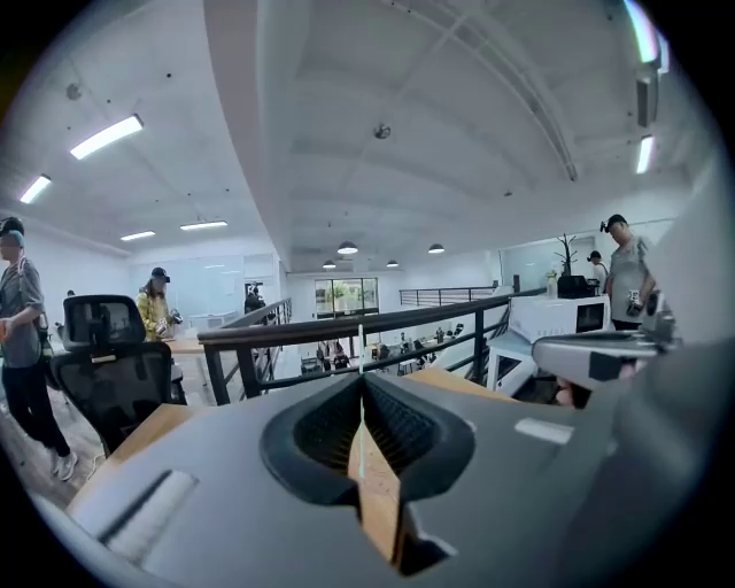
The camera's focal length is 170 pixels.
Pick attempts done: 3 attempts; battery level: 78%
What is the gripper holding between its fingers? Nothing.
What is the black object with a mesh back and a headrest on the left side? An office chair.
quick q: the spot at x=295, y=187 under 30 ft from the cam? True or false? true
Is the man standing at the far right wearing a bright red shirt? No, it's grey.
Tell me the distance from the viewpoint to the spot at x=353, y=223. 18.5 ft
distance camera the black railing at x=346, y=332 2.4 ft
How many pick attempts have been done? 3 attempts.
